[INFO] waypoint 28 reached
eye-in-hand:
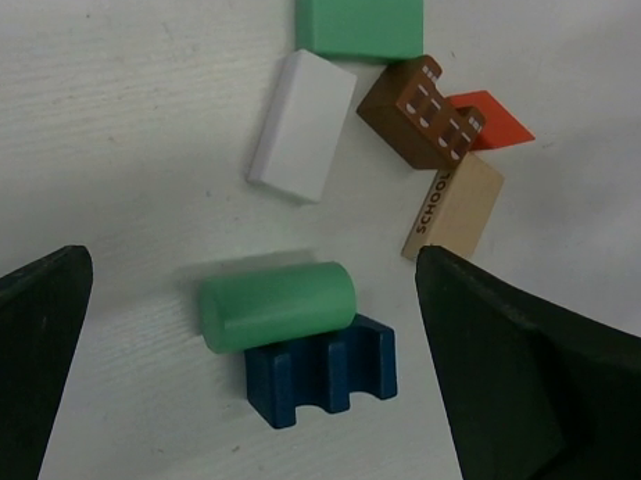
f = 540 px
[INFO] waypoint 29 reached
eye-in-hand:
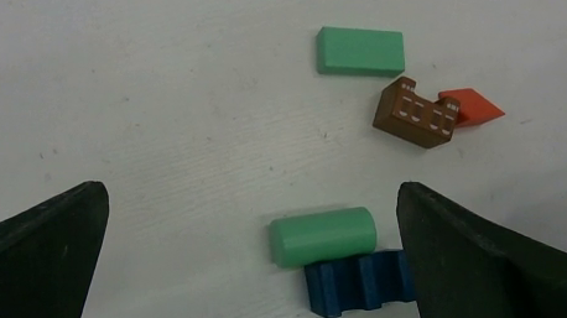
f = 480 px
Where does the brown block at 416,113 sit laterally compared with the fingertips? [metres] 0.101 m to the right
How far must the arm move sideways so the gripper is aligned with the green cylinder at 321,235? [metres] 0.036 m to the right
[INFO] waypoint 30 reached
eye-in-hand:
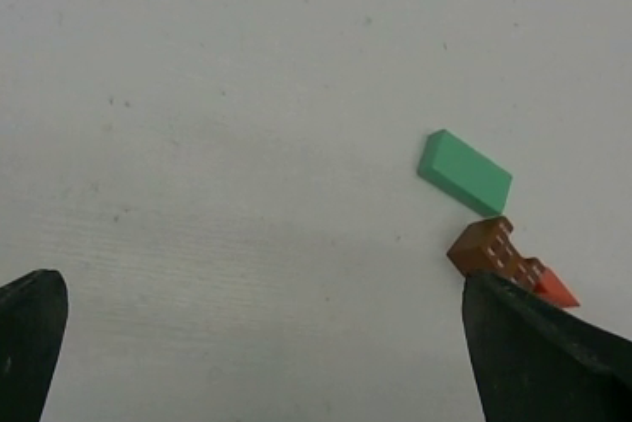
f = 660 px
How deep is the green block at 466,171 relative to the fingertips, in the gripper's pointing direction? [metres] approx. 0.207 m
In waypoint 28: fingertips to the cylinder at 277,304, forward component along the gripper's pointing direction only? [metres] approx. 0.028 m
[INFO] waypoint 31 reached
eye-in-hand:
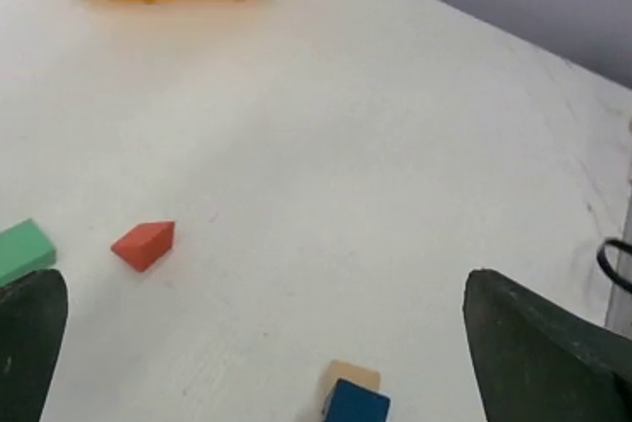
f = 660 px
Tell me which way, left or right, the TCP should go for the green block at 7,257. left
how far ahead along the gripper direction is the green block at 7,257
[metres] approx. 0.160 m
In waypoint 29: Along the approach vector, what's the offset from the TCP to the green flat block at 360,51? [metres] approx. 0.181 m
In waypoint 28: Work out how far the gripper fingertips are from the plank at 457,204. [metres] approx. 0.159 m
